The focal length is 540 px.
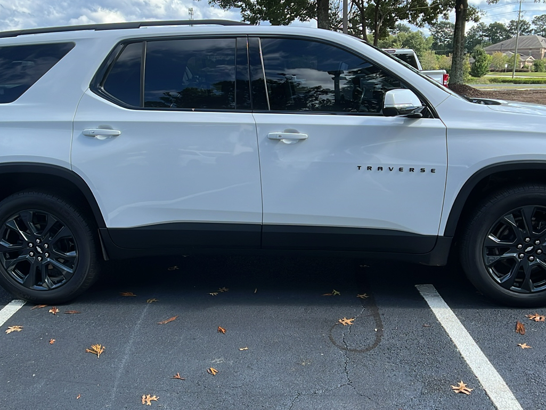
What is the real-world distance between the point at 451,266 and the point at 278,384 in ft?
7.43

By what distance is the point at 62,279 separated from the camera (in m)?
3.88

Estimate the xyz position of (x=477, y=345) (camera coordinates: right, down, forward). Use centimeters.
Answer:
(121, 83, 318)

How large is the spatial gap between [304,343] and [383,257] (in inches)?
31.8

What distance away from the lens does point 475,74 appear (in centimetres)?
6864

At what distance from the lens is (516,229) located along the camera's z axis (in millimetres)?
3462

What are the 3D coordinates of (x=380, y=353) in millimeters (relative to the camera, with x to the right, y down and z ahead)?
(623, 857, 3126)

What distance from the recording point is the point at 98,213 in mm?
3668

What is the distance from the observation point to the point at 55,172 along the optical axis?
3591 mm

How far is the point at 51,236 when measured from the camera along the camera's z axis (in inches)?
149

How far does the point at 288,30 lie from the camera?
3.55 m

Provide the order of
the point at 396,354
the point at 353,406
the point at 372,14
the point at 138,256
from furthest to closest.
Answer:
the point at 372,14
the point at 138,256
the point at 396,354
the point at 353,406

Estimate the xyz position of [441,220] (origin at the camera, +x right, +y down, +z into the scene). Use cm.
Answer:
(108, 10, 344)

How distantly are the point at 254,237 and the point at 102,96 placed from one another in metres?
1.38

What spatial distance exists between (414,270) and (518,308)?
0.94 meters

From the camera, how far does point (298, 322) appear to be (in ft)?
11.6

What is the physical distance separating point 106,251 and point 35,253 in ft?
1.67

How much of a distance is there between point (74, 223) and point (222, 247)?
103 centimetres

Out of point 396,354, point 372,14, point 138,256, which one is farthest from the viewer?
point 372,14

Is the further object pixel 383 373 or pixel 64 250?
pixel 64 250

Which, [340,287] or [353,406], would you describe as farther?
[340,287]

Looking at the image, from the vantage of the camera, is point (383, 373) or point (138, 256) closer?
point (383, 373)

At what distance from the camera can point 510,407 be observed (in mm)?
2603
